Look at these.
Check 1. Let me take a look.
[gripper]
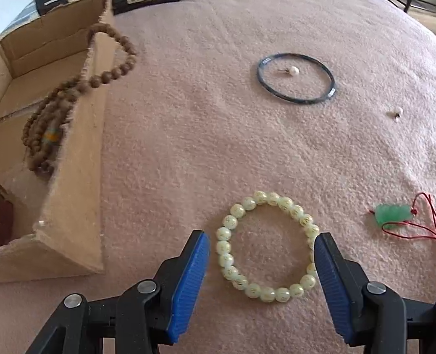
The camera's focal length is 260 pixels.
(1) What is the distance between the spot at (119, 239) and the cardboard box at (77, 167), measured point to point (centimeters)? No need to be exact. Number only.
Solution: 5
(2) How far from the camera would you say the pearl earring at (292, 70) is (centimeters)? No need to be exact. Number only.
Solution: 21
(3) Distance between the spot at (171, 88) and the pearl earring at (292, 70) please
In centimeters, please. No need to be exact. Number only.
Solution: 11
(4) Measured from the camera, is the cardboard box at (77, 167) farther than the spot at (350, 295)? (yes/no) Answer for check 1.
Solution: yes
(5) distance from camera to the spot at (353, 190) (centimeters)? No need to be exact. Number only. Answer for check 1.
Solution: 15
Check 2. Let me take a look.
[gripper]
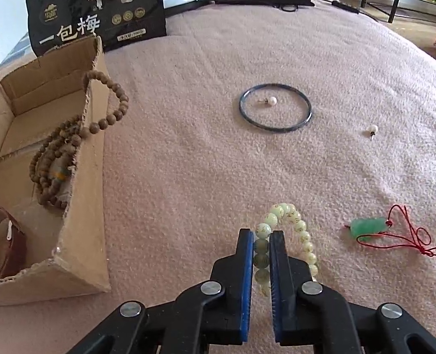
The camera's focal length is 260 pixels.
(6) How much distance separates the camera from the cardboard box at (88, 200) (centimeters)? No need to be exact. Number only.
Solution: 15
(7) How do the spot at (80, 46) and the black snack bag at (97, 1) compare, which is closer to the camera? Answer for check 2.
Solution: spot at (80, 46)
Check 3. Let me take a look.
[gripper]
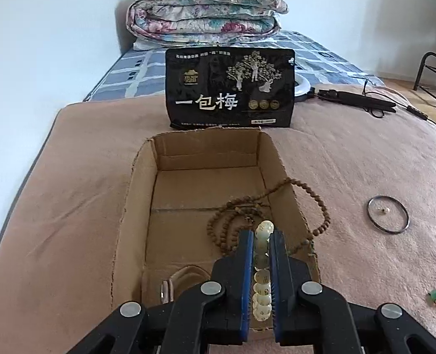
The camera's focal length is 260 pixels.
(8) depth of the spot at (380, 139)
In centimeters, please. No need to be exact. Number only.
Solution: 45
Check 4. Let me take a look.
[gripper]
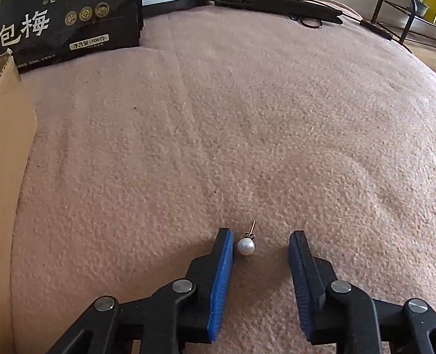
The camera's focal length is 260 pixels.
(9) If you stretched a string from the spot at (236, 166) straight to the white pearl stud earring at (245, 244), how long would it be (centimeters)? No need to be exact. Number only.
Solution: 5
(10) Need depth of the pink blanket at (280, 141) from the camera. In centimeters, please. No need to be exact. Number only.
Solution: 17
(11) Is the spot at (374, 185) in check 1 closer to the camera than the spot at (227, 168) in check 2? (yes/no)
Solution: yes
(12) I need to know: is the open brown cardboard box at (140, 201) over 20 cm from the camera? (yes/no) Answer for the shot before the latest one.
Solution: yes
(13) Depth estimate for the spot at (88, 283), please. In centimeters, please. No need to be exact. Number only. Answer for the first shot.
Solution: 13
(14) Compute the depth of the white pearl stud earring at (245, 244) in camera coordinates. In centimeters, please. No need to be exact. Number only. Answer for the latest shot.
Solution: 12
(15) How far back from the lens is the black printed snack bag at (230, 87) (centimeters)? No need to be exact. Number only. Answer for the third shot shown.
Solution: 45
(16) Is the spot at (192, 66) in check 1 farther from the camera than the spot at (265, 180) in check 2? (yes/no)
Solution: yes
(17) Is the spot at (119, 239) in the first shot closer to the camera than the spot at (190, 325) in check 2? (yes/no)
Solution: no
